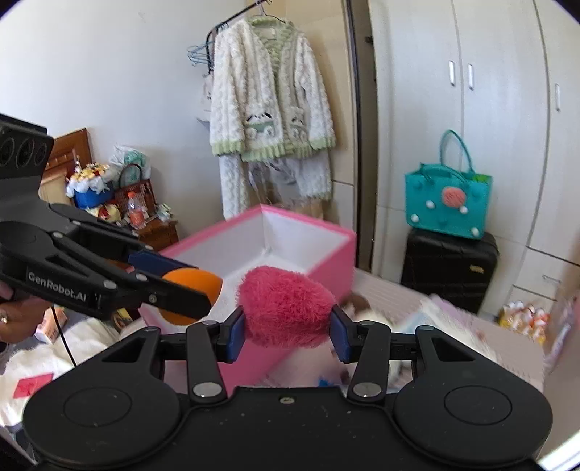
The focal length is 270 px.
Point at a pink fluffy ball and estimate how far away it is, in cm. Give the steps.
Pixel: (286, 308)
Edges: (275, 346), (292, 271)
Size in pixels = sqrt((292 - 275)**2 + (346 - 271)**2) = 77 px
Real size ~ 4.2 cm
Depth = focal length * real size / size in pixels = 270 * 4.2 / 77 = 14.7 cm
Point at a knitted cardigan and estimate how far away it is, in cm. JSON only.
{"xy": [270, 110], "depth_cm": 99.7}
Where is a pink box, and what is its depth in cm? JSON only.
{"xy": [270, 236], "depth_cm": 53.1}
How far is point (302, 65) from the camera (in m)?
1.001
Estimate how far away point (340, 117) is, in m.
1.195
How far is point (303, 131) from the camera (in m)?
1.161
